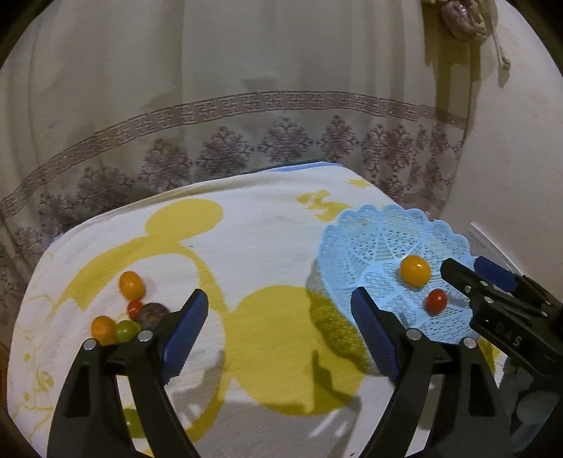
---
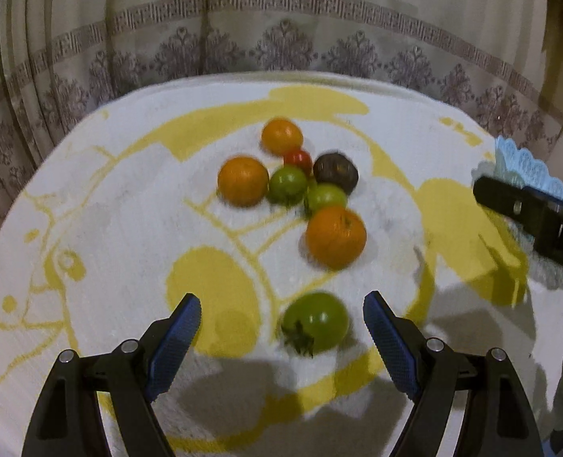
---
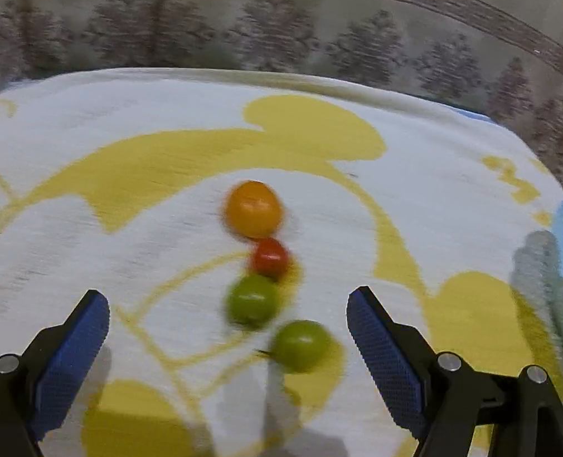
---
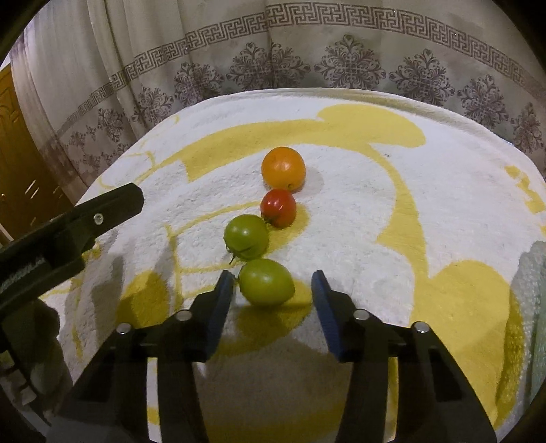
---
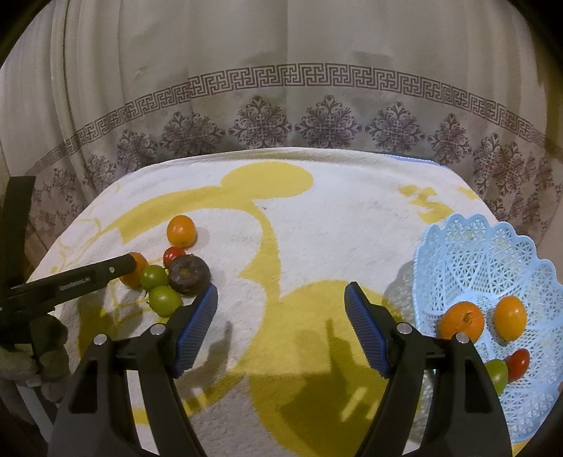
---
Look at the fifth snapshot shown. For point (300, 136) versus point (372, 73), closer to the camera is point (372, 73).
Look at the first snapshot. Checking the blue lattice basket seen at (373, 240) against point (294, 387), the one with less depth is point (294, 387).
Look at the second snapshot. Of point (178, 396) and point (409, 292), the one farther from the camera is point (409, 292).
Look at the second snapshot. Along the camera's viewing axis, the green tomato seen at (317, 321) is 10 centimetres out.
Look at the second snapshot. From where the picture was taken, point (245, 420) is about 9 centimetres away.
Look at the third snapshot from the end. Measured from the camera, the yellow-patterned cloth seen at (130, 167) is 25 centimetres away.
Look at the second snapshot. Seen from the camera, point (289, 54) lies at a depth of 42 centimetres.
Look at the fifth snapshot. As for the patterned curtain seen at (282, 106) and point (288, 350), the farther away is the patterned curtain seen at (282, 106).
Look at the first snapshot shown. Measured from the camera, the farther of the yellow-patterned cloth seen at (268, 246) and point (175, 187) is point (175, 187).
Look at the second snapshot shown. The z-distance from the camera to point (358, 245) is 14 centimetres.
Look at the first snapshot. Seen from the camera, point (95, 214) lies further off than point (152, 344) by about 35 centimetres.
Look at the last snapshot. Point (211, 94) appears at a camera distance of 37 centimetres.
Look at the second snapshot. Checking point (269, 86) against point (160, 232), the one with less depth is point (160, 232).
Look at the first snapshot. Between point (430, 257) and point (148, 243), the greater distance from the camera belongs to point (148, 243).
